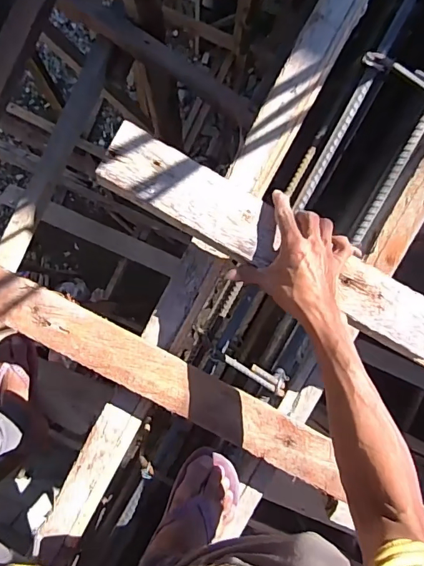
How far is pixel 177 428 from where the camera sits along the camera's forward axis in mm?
941

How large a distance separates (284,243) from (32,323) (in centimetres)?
35.2

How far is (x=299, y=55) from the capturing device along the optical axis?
67.9 centimetres

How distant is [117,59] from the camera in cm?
108.4

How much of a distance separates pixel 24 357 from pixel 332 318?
68.7 cm

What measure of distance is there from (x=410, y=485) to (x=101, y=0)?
3.420ft

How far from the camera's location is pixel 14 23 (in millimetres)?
908

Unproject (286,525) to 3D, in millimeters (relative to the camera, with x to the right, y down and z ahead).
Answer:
(375, 1224, 2109)

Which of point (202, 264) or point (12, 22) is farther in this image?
point (12, 22)

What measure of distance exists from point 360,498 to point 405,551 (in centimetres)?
10.0

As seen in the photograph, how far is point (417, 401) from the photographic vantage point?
2.460 metres

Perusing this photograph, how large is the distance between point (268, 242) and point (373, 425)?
243 mm

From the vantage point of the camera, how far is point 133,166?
0.538 metres

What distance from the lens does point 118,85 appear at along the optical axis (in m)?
1.129

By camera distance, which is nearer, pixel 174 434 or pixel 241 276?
pixel 241 276

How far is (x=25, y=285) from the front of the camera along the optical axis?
595 millimetres

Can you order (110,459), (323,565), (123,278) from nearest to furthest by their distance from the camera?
(323,565) < (110,459) < (123,278)

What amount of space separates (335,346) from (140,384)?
271mm

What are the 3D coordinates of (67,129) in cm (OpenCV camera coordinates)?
(-33.5, -34.6, 104.6)

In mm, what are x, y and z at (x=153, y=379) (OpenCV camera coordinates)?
(-82, 135, 598)

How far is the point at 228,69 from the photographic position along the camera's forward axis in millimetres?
2620

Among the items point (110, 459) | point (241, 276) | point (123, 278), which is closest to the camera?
point (241, 276)

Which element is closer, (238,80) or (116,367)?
(116,367)
